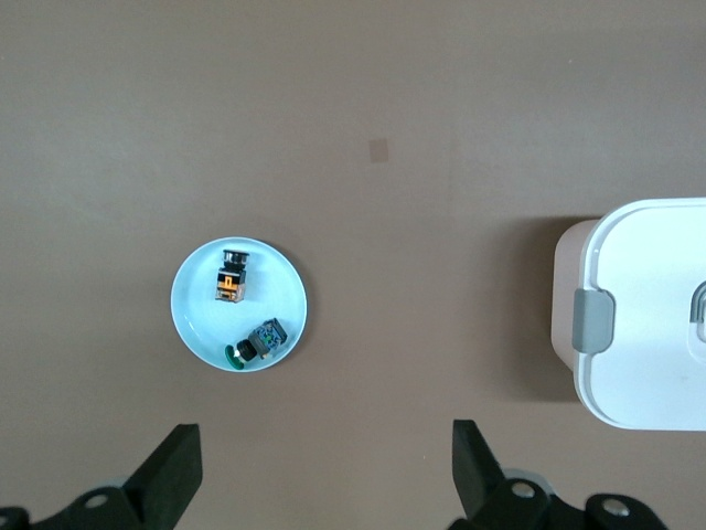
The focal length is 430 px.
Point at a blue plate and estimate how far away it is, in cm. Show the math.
Location: (210, 325)
Endpoints: (171, 304), (306, 304)
Span in pixels = 306 - 171 = 135 px
Actual span ~ 18.3 cm
Depth = focal length * actual span / span in pixels = 430 * 18.3 / 135 = 58.3 cm
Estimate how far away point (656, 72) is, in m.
0.53
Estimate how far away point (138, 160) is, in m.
0.57
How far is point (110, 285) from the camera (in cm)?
59.7
